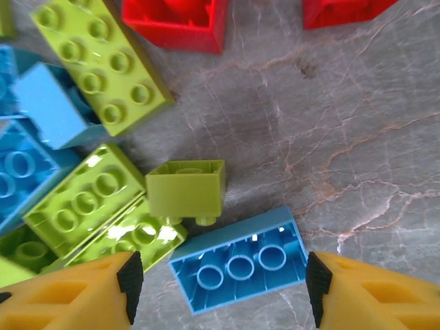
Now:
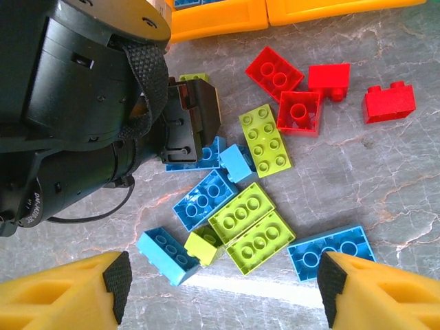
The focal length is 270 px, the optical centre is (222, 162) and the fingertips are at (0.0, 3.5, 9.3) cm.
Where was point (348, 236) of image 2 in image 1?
[272, 234]
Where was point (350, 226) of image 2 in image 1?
[274, 217]
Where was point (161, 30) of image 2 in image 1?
out of view
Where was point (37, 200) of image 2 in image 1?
out of view
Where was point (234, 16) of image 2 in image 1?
out of view
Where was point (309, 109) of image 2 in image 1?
out of view
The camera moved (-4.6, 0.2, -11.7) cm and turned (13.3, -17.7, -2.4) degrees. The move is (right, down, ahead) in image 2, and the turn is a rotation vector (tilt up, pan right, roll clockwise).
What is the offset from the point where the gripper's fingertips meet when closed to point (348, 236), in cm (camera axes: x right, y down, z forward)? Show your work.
In image 1: (272, 234)
Lens distortion: small
Corrected for the turn = (272, 234) rotated by (-13.3, 17.7, 2.4) degrees = (373, 326)
Parallax in y = 326 - 236 = 90 px
Pixels from centre = 326 - 162 = 164 px
Depth = (focal length · move down - pixels from centre · move ahead) / parallax = (270 · 0.2 - 164 · (-11.7)) / 90 = (54 - (-1918.8)) / 90 = 1972.8 / 90 = 21.9 cm
Right of the camera = (x - centre x) · depth / focal length = (348 - 222) · 21.9 / 270 = 10.2 cm
Down from the camera = (y - centre y) · depth / focal length = (236 - 162) · 21.9 / 270 = 6.0 cm
From the fingertips = (right, down, depth) - fingertips = (10.2, 6.0, 21.9) - (0.0, 3.5, 9.3) = (10.2, 2.5, 12.6) cm
Between the fingers? no
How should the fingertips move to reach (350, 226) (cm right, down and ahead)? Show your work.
In image 1: (274, 217)
Lens distortion: small
Corrected for the turn = (274, 217) rotated by (-13.3, 17.7, 2.4) degrees = (374, 304)
Parallax in y = 304 - 226 = 78 px
Pixels from centre = 304 - 162 = 142 px
Depth = (focal length · move down - pixels from centre · move ahead) / parallax = (270 · 0.2 - 142 · (-11.7)) / 78 = (54 - (-1661.4)) / 78 = 1715.4 / 78 = 22.0 cm
Right of the camera = (x - centre x) · depth / focal length = (350 - 222) · 22.0 / 270 = 10.4 cm
Down from the camera = (y - centre y) · depth / focal length = (226 - 162) · 22.0 / 270 = 5.2 cm
From the fingertips = (right, down, depth) - fingertips = (10.4, 5.2, 22.0) - (0.0, 3.5, 9.3) = (10.4, 1.7, 12.7) cm
Between the fingers? no
